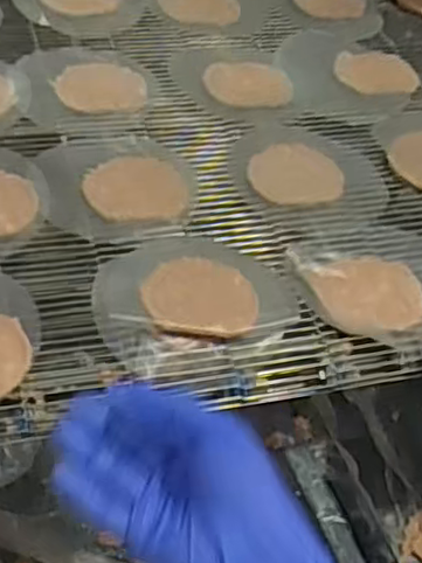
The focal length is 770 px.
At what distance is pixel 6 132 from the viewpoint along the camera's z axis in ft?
1.974

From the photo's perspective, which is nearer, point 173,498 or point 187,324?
point 173,498

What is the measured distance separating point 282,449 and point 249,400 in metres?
0.107

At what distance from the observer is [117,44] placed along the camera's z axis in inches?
28.08

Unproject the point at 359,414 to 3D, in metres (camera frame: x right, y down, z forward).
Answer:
(0.169, 0.152, 0.866)

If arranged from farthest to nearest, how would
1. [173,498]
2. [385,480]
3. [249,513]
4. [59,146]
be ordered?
[385,480], [59,146], [173,498], [249,513]

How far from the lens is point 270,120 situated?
64.6 centimetres

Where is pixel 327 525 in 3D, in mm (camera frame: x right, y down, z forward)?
(81, 168, 513)

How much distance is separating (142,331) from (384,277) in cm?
17.5

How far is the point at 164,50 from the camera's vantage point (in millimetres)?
691

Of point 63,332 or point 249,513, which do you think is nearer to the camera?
point 249,513

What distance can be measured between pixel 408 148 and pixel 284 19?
0.210 metres

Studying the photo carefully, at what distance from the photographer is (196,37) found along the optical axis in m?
0.725

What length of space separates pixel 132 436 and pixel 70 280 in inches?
5.37

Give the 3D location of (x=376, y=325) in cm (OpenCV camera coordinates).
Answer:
(10.8, 3.0, 50.5)

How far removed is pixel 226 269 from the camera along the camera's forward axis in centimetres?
51.4

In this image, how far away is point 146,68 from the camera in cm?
66.9

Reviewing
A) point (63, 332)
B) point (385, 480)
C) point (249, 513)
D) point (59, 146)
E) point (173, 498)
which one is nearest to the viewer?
point (249, 513)

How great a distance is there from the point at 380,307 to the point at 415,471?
1.316 ft

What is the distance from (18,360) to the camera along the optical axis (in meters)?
0.448

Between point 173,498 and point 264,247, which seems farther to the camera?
point 264,247

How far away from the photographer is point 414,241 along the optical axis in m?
0.559

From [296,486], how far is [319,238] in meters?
0.179
